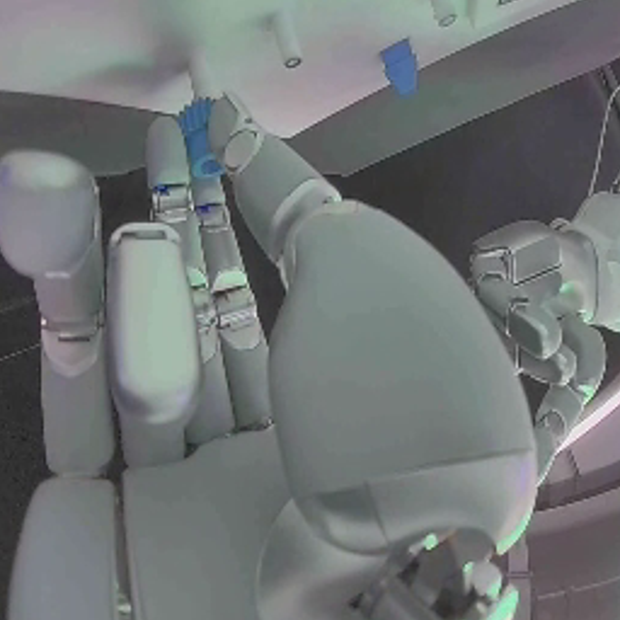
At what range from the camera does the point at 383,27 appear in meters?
0.144

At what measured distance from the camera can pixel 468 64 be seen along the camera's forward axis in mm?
239

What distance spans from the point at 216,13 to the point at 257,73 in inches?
2.28

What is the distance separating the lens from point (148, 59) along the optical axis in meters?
0.103

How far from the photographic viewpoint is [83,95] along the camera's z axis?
104 mm

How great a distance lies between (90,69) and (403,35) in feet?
0.544

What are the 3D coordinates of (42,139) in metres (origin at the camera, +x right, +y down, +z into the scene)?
(-0.133, -0.062, 0.117)

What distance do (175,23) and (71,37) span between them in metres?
0.038

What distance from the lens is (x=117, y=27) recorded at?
3.12 inches

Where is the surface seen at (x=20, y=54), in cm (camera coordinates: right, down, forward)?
(-9.5, -6.2, 6.5)

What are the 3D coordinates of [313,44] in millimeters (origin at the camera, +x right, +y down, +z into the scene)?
(3, -107, 142)

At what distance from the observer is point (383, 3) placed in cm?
12.2

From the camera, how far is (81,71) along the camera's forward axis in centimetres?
8.9

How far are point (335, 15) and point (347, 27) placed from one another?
0.015 meters

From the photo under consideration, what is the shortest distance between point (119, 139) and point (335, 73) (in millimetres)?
138

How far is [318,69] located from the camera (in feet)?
0.556

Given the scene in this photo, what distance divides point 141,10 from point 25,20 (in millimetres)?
38

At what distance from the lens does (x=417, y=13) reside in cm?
13.8
